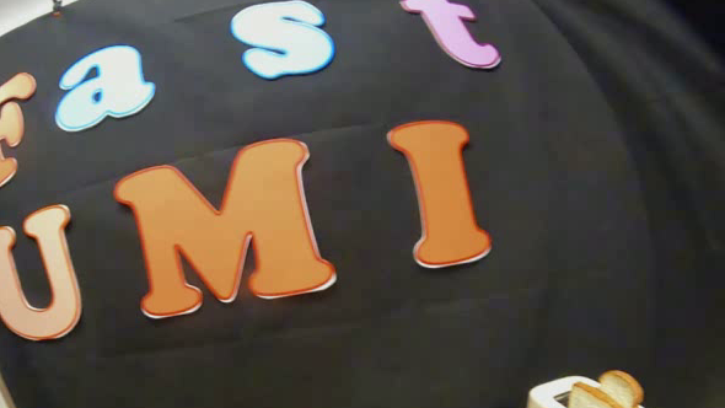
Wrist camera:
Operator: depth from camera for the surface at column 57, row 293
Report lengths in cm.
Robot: Around 58.3 cm
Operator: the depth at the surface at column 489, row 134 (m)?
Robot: Around 0.778 m
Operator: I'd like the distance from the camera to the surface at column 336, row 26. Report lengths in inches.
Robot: Around 29.6 in
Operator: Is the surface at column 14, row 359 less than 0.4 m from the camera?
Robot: No
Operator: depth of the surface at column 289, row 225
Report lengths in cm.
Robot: Around 68.3 cm
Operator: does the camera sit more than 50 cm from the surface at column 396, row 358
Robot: Yes
